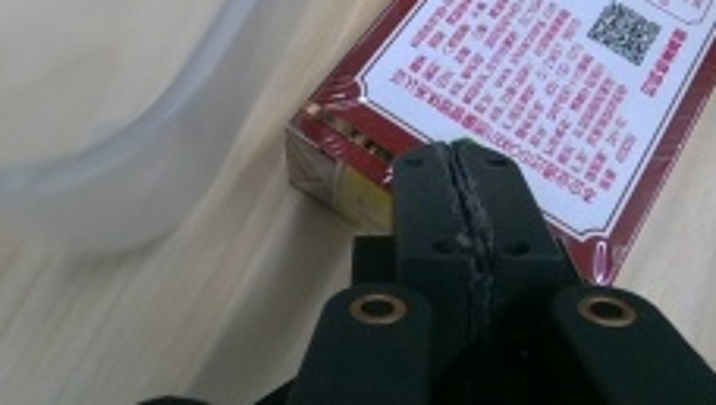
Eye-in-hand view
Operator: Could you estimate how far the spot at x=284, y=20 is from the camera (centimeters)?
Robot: ~14.8 centimeters
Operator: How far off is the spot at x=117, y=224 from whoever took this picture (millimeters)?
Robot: ~129 millimeters
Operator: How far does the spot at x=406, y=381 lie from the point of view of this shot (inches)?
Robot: ~2.4 inches
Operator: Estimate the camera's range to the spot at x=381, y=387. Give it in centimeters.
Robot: ~6.1 centimeters
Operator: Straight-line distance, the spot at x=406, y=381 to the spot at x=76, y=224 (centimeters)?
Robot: ~8.9 centimeters
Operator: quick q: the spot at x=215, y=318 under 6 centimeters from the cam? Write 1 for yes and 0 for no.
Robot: 0
